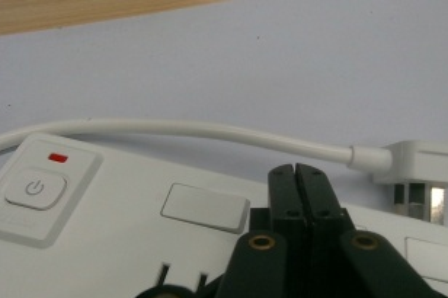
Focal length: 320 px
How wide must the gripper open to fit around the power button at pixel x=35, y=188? Roughly 19 millimeters.
